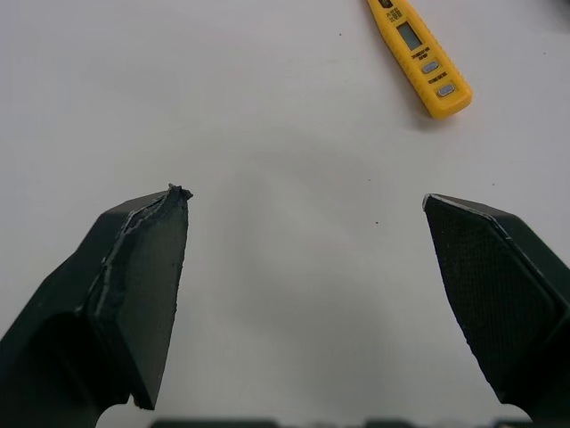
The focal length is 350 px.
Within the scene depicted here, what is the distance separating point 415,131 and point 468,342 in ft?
0.34

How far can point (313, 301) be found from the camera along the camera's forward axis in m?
0.13

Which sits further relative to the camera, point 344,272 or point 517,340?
point 344,272

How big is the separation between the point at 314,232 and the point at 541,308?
0.09m

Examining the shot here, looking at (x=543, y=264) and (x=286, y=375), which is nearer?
(x=543, y=264)

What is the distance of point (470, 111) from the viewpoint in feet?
0.51

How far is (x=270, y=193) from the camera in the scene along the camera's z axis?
5.99 inches

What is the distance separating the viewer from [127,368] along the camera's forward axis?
60mm

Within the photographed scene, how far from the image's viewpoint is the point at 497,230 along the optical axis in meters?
0.07

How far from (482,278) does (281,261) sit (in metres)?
0.08

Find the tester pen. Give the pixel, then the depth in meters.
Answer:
(421, 55), 0.166 meters

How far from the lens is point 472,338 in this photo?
76 mm

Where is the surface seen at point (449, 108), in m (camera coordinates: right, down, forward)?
(0.072, -0.046, 0.152)

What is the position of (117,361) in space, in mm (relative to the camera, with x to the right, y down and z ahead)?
(-28, 25, 58)

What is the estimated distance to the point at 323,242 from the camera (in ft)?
0.45

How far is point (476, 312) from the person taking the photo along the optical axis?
0.243ft

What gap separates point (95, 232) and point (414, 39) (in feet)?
0.56

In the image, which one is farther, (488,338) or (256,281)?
(256,281)
